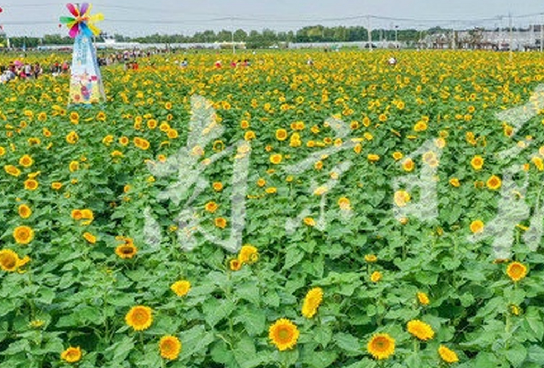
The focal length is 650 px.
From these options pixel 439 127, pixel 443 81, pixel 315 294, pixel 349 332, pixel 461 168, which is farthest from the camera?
pixel 443 81

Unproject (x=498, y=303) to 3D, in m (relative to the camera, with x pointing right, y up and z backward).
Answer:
(1.03, -0.55, -2.85)

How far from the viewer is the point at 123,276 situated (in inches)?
151

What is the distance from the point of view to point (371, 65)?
25142 millimetres

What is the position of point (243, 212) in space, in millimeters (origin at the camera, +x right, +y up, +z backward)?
(-206, -216, -4949)

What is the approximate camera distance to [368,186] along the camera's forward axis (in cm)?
558

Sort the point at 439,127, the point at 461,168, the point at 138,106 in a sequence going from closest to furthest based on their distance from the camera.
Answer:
1. the point at 461,168
2. the point at 439,127
3. the point at 138,106

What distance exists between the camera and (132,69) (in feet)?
86.1

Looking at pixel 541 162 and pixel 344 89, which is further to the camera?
pixel 344 89

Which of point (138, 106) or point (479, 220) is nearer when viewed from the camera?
point (479, 220)

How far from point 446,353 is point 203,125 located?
8.65 metres

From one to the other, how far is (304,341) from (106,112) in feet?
30.7

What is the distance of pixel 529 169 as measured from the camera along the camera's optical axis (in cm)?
577

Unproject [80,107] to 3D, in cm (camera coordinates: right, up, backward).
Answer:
(-353, 144, -1269)

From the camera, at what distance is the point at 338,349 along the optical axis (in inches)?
116

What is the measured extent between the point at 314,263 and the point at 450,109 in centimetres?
773

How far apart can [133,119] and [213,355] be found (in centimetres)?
821

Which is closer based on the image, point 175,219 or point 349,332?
point 349,332

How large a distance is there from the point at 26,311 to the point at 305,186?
2.59 m

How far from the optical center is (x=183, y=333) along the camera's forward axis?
2.84 meters

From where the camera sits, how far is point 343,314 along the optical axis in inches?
125

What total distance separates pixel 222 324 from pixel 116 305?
0.56 m

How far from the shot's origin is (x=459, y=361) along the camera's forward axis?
9.60ft
